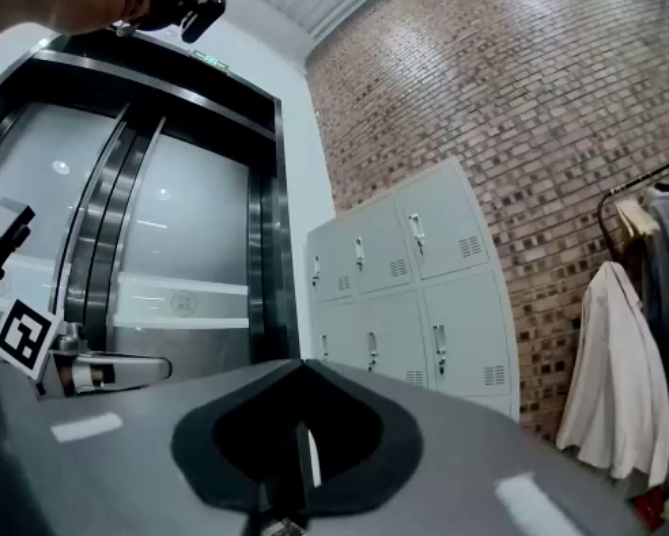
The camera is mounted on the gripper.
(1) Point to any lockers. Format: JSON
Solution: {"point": [411, 289]}
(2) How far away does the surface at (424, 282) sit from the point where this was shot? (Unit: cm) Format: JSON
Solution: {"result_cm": 72.4}
